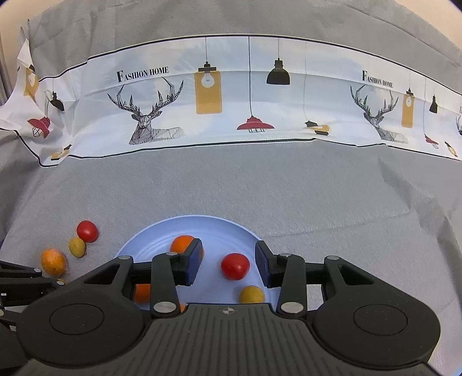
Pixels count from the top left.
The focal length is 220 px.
Q: Is the red tomato @ <234, 264>'s center x pixel coordinate less than the orange @ <53, 263>'s?
(a) no
(b) yes
A: (a)
Q: In the camera image, which way does the gripper travel when it goes straight from the orange @ <53, 263> over to the red tomato @ <234, 264>: left or right?
(a) right
(b) left
A: (a)
Q: From the viewpoint of someone looking out from the camera, is the yellow fruit @ <76, 243> on their left or right?
(a) left
(b) right
A: (a)
Q: If an object sitting exactly at the photo's centre swapped places with the yellow fruit @ <76, 243>, which way would the yellow fruit @ <76, 243> move, right or left?
(a) left
(b) right
A: (b)
